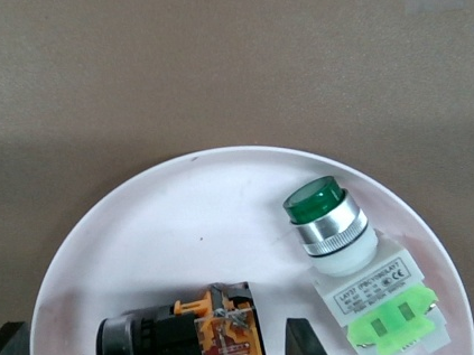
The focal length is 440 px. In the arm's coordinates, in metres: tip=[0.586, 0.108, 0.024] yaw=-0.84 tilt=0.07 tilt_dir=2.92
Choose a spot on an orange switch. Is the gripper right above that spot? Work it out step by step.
Orange switch: pixel (184, 346)
Where the gripper would land: (164, 312)
Error right in the picture: about 0.008 m
Error up in the picture: about -0.010 m
Picture right, in the arm's axes = (cos(yaw), sin(yaw)) = (cos(-0.84), sin(-0.84)) = (0.667, -0.745)
Picture up, in the arm's axes = (-sin(yaw), cos(yaw)) = (0.745, 0.667)
Move = error right * picture right + error up * picture up = 0.008 * (0.667, -0.745) + (-0.010) * (0.745, 0.667) = (-0.002, -0.013) m
Target = tip + move = (0.586, 0.108) + (-0.002, -0.013) = (0.584, 0.095) m
Distance to move = sqrt((-0.002)^2 + (-0.013)^2) = 0.013 m
Lined up (within 0.02 m)? 0.013 < 0.02, so yes
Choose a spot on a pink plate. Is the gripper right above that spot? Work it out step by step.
Pink plate: pixel (163, 230)
Where the gripper would land: (164, 312)
Error right in the picture: about -0.002 m
Error up in the picture: about 0.030 m
Picture right, in the arm's axes = (cos(yaw), sin(yaw)) = (cos(-0.84), sin(-0.84)) = (0.667, -0.745)
Picture up, in the arm's axes = (-sin(yaw), cos(yaw)) = (0.745, 0.667)
Move = error right * picture right + error up * picture up = -0.002 * (0.667, -0.745) + 0.030 * (0.745, 0.667) = (0.021, 0.021) m
Target = tip + move = (0.586, 0.108) + (0.021, 0.021) = (0.607, 0.129) m
Distance to move = sqrt(0.021^2 + 0.021^2) = 0.030 m
Lined up (within 0.02 m)? 0.030 >= 0.02, so no
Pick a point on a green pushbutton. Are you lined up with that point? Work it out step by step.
Green pushbutton: pixel (352, 268)
Where the gripper would land: (164, 312)
Error right in the picture: about 0.073 m
Error up in the picture: about 0.022 m
Picture right, in the arm's axes = (cos(yaw), sin(yaw)) = (cos(-0.84), sin(-0.84)) = (0.667, -0.745)
Picture up, in the arm's axes = (-sin(yaw), cos(yaw)) = (0.745, 0.667)
Move = error right * picture right + error up * picture up = 0.073 * (0.667, -0.745) + 0.022 * (0.745, 0.667) = (0.065, -0.040) m
Target = tip + move = (0.586, 0.108) + (0.065, -0.040) = (0.651, 0.068) m
Distance to move = sqrt(0.065^2 + (-0.040)^2) = 0.076 m
Lined up (within 0.02 m)? 0.076 >= 0.02, so no
